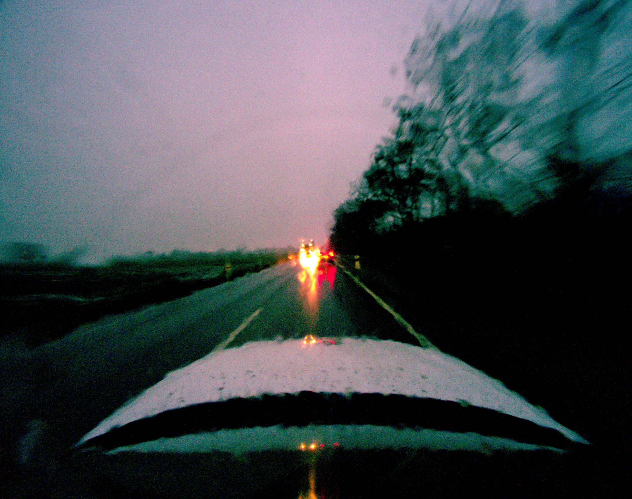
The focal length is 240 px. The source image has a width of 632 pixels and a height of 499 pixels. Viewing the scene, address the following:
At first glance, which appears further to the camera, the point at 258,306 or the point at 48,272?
the point at 48,272

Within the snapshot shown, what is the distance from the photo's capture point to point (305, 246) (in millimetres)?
56965

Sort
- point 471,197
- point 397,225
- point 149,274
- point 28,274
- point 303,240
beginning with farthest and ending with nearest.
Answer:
point 303,240 > point 149,274 > point 397,225 > point 471,197 > point 28,274

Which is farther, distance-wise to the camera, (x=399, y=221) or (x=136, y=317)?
(x=399, y=221)

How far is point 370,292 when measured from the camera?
27.5ft

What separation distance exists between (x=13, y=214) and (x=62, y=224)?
1.05m

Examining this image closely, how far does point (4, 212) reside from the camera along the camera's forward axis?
7.00 meters

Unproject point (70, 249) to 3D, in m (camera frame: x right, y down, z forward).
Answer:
(-8.47, 0.04, 8.02)

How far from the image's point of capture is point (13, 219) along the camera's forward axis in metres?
7.11

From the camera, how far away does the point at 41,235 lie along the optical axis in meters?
7.52

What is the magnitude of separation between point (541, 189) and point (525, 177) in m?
2.30

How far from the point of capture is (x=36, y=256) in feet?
24.6

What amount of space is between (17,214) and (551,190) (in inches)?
822

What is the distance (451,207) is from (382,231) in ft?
58.8

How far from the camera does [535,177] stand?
13.3m

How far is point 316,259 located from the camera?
22.9 m

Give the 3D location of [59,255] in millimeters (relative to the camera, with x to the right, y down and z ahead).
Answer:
(-8584, 234, 7792)

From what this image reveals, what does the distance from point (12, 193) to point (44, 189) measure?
0.67 m

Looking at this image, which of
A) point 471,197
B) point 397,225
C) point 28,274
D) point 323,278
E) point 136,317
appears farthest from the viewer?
point 397,225

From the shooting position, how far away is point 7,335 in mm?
6215

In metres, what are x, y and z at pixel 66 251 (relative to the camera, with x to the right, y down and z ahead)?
(-8.49, 0.12, 7.90)

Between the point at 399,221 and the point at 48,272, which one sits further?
the point at 399,221

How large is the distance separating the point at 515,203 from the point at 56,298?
2977 cm
